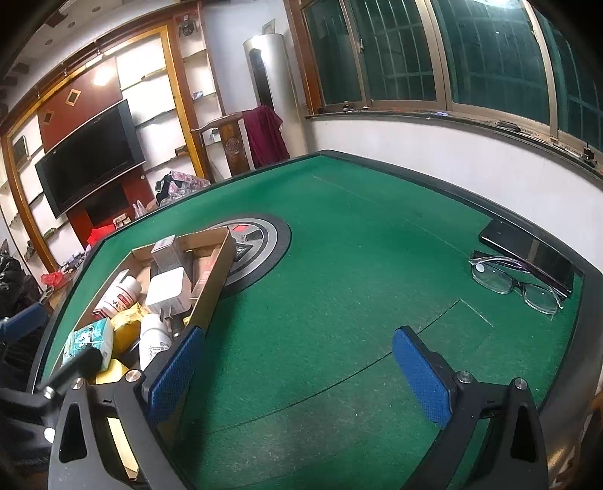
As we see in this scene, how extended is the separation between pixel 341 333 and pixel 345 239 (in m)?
0.144

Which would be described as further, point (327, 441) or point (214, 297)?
point (214, 297)

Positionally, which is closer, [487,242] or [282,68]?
[487,242]

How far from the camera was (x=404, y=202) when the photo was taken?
356 millimetres

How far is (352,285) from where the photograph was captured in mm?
232

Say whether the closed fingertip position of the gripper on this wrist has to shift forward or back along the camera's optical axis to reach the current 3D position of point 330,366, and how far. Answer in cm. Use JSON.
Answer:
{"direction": "forward", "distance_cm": 3.7}

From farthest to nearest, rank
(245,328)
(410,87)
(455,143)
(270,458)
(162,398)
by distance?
1. (410,87)
2. (455,143)
3. (245,328)
4. (270,458)
5. (162,398)

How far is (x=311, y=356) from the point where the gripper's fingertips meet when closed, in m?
0.064

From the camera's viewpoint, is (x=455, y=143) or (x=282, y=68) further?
(x=282, y=68)

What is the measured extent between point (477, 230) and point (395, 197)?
163mm

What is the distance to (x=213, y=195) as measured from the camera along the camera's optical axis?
61.5 centimetres

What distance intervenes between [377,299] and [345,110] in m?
1.771

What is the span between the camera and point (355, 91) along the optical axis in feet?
4.597

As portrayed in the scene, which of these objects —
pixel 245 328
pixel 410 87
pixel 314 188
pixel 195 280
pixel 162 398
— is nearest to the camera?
pixel 162 398

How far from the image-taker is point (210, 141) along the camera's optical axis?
190.9 centimetres

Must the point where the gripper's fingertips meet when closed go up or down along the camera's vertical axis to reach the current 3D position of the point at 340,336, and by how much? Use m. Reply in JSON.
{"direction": "down", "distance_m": 0.028}

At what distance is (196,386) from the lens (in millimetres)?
166

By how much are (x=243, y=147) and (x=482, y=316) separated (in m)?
1.387

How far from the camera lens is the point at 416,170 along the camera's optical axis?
115.2cm

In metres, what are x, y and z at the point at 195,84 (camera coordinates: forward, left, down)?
(1.550, 0.958, -1.638)

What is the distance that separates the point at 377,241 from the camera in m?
0.285

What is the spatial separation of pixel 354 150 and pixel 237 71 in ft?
4.501

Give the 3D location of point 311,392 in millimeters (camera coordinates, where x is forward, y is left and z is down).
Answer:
(151, -10, 98)

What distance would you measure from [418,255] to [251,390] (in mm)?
226

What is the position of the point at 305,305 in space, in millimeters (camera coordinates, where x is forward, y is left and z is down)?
(224, -7, 45)

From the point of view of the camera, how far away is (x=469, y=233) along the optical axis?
0.255 m

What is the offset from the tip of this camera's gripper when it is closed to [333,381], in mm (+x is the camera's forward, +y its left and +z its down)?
(26, -25, 54)
